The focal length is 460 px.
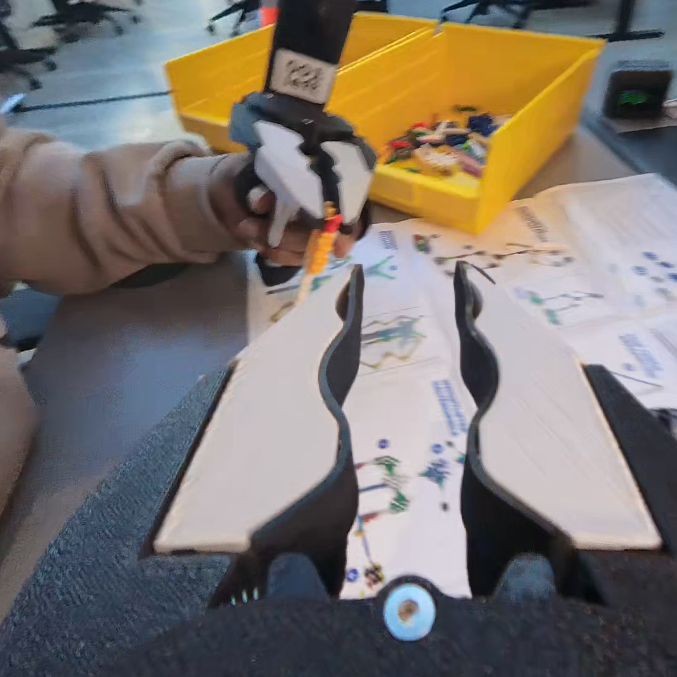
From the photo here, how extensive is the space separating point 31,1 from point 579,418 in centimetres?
605.3

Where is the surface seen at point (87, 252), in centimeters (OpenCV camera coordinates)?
(-19.7, -7.2, 40.9)

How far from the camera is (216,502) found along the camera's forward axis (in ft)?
0.239

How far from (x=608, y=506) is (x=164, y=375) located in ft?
1.115

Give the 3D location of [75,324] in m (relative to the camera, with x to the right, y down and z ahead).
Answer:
(-0.209, -0.015, 0.420)

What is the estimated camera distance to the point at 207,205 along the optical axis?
1.194 ft

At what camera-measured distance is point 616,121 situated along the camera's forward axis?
1.756 ft

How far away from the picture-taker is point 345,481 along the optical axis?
73 millimetres

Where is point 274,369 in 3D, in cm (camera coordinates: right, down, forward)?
(-1.2, 0.6, 9.7)

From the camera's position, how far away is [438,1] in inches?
142.38

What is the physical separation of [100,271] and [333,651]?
0.427 metres

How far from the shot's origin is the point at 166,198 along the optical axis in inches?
14.94

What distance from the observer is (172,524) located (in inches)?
2.78

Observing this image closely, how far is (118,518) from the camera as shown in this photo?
73mm

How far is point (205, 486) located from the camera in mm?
75

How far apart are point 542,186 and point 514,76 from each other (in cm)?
19.0
